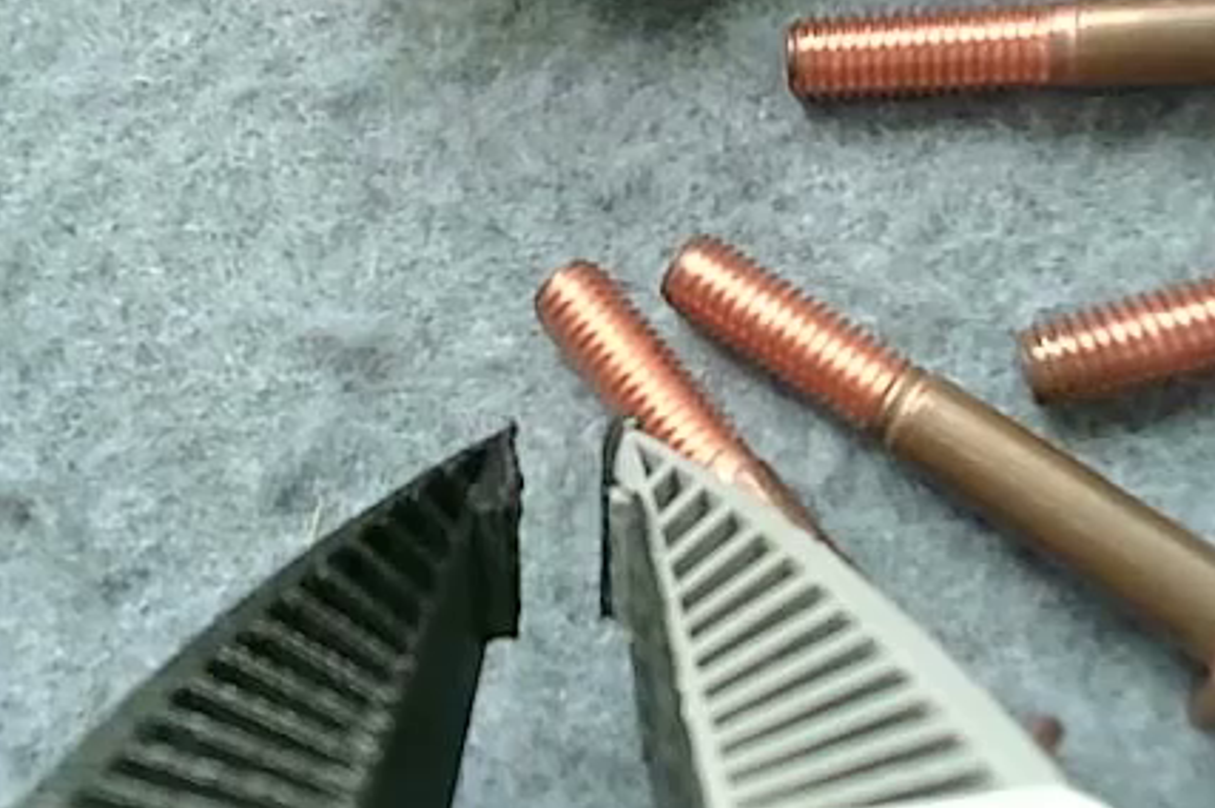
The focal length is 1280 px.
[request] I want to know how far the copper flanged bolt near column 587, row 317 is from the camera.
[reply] 5.5 inches
